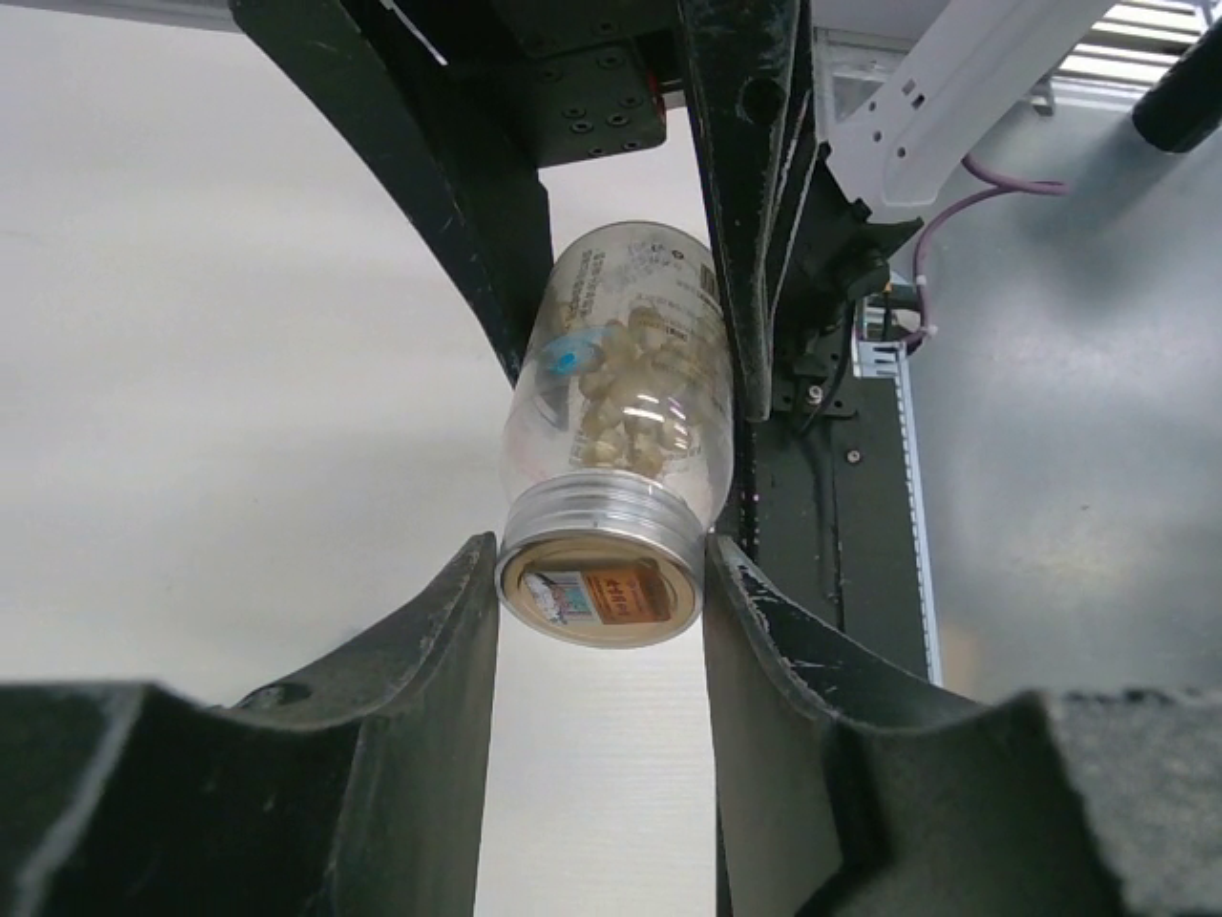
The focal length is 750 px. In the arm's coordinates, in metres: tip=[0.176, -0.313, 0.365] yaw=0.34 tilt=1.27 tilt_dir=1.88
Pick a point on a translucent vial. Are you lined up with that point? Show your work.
Translucent vial: at (617, 457)
Spot straight below the gripper: (608, 553)
Gap right in the image ≈ 0.001 m
Gap up in the image ≈ 0.015 m
Image right, in the arm's axes = (cos(yaw), sin(yaw)) = (cos(0.34), sin(0.34)) = (0.943, 0.333)
Image up, in the arm's axes = (-sin(yaw), cos(yaw)) = (-0.333, 0.943)
Move = gap right × image right + gap up × image up = 0.001 × (0.943, 0.333) + 0.015 × (-0.333, 0.943) = (-0.004, 0.014) m
Target = tip + move = (0.176, -0.313) + (-0.004, 0.014) = (0.172, -0.299) m
Length of the move = √((-0.004)² + 0.014²) = 0.015 m
Lined up (within 0.02 m)? 0.015 < 0.02, so yes
